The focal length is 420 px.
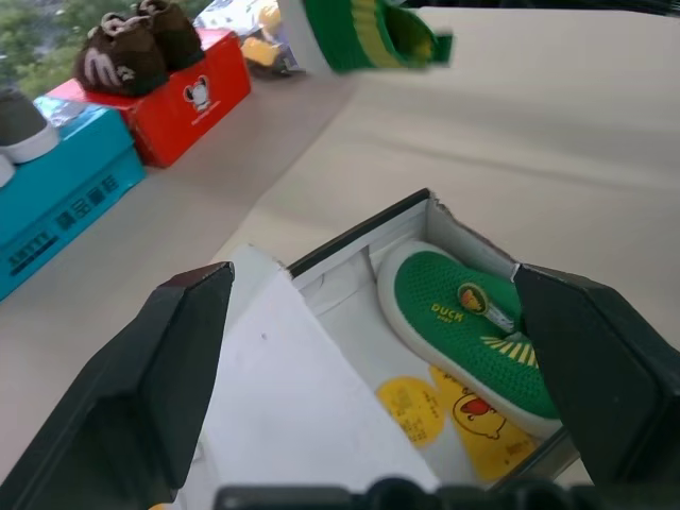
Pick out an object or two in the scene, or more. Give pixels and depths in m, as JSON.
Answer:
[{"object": "boxed shoe", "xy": [468, 329], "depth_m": 0.268}]

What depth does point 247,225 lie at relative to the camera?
0.40 metres

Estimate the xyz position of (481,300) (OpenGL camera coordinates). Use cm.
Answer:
(9.0, -2.8, -26.5)

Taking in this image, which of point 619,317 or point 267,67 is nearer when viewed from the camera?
point 619,317

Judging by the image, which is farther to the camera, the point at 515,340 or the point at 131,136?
the point at 131,136

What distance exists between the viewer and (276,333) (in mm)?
244

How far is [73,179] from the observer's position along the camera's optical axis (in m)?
0.40

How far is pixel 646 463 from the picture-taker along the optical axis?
6.4 centimetres

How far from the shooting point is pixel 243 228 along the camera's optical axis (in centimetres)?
39.5

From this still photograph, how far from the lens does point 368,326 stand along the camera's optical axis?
304 millimetres

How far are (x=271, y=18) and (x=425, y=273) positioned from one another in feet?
1.46

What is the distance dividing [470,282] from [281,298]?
12.1 centimetres

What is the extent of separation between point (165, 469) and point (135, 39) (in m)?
0.46

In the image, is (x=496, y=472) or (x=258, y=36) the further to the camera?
(x=258, y=36)

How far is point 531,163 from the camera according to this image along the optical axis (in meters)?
0.40

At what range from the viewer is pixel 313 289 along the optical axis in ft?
1.01

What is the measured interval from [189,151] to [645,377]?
1.671 feet

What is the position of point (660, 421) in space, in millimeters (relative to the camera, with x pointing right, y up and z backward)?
(47, -24, -60)
